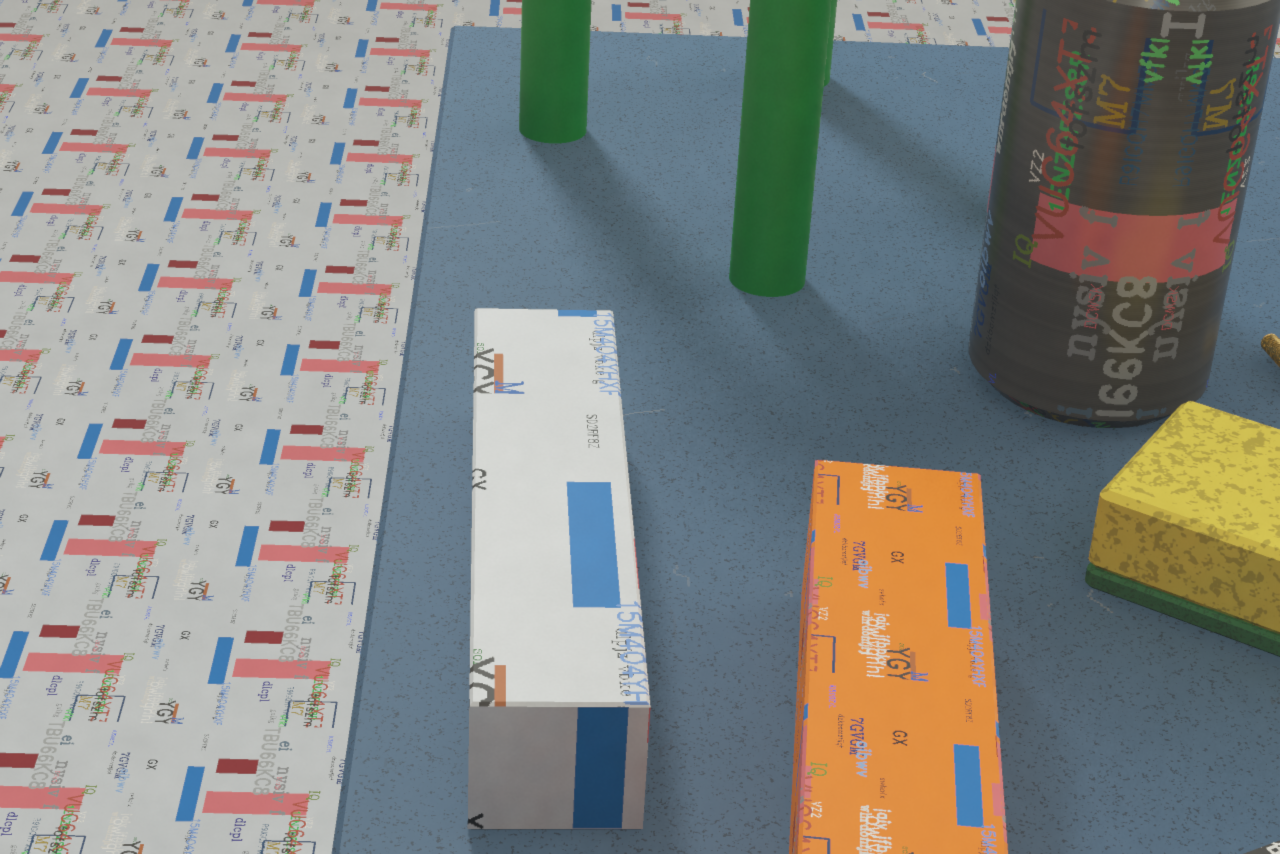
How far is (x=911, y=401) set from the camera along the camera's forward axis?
706 millimetres

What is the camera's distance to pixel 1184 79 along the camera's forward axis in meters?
0.635

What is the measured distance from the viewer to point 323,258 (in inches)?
105.84

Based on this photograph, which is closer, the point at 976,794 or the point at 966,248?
the point at 976,794

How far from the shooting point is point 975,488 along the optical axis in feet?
1.913

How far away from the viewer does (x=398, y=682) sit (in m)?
0.574

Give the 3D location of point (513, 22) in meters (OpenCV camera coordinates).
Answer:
(-0.183, -0.585, 3.361)

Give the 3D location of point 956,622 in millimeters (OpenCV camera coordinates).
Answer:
(72, 45, 533)

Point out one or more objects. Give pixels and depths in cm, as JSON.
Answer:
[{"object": "box", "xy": [553, 581], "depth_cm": 55.1}]

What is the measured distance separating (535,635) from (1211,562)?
7.26 inches

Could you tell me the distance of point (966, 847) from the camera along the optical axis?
466 mm

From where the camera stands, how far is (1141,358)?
2.229 ft

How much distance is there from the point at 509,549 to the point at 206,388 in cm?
190.7

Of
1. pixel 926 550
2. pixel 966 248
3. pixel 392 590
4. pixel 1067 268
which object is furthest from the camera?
pixel 966 248

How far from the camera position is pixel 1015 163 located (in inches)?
26.44

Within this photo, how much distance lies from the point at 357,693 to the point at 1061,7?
0.267 meters

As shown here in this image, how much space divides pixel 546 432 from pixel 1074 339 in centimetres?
16.8

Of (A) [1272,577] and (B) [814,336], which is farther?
(B) [814,336]
